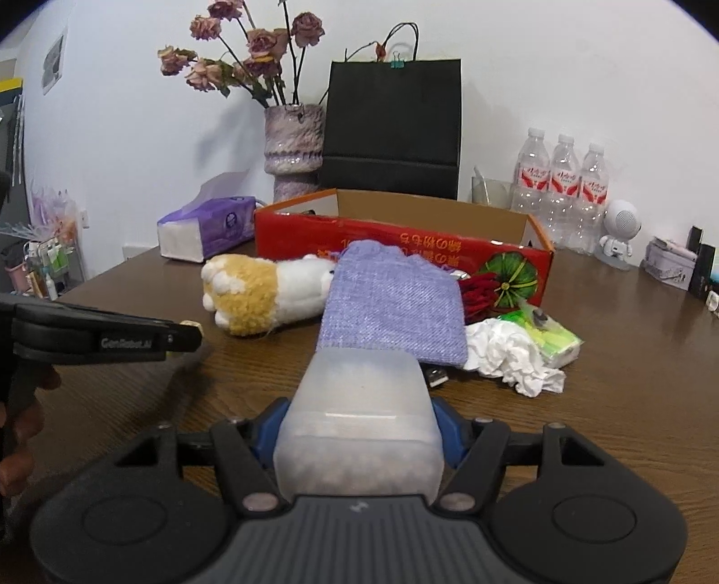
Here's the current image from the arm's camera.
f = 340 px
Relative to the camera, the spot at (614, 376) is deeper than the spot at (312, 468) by 5 inches.
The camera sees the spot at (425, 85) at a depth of 20 inches.
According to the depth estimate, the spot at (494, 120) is 23 inches from the camera.
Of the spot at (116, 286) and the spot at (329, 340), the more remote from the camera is the spot at (116, 286).
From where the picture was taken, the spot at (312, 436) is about 4 inches away.
